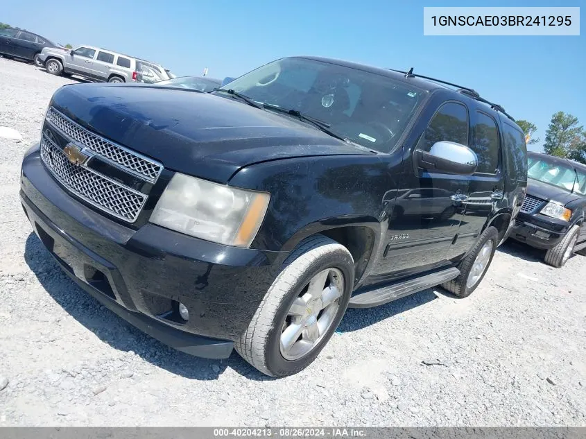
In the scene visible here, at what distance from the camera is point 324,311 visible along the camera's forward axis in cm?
286

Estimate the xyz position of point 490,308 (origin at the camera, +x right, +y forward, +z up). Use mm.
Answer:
(2103, 4961, -945)

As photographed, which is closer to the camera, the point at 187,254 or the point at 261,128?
the point at 187,254

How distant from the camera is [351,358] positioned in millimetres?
3178

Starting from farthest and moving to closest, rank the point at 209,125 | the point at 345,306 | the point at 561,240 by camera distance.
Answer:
the point at 561,240
the point at 345,306
the point at 209,125

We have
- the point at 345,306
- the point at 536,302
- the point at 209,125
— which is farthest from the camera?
the point at 536,302

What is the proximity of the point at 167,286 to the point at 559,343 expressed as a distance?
392 centimetres

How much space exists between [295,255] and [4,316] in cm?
166

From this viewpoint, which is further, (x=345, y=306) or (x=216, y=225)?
(x=345, y=306)

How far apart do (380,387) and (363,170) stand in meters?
1.37

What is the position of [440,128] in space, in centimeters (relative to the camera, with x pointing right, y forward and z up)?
(108, 343, 67)

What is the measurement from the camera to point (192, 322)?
2207 millimetres

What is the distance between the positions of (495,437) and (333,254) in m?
1.49

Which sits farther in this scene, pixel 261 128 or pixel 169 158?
pixel 261 128

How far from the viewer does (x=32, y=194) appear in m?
2.68

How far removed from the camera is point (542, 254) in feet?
25.9

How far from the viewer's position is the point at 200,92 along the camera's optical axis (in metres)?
3.47

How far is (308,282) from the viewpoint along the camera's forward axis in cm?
246

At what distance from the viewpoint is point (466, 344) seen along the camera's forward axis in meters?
3.90

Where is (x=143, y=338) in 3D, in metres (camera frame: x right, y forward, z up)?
(-0.88, 2.73, -0.69)

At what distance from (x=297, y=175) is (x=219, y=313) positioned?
759 mm

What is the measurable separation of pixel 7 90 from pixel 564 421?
12.1 metres

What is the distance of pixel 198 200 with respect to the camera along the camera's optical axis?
2.11 metres
